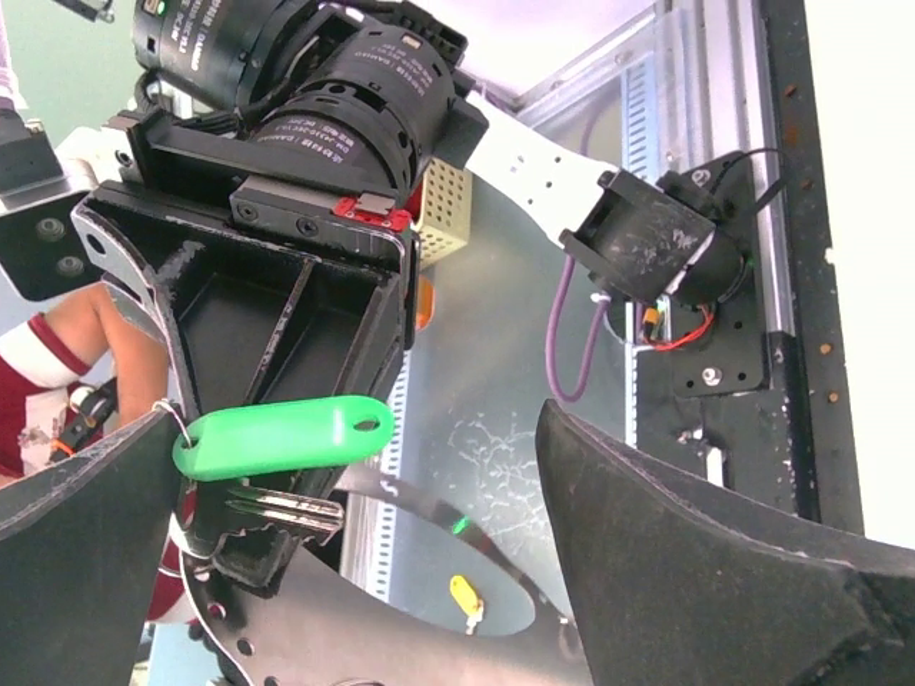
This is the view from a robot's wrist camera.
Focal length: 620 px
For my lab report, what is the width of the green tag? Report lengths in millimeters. 14 mm
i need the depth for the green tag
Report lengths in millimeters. 117 mm
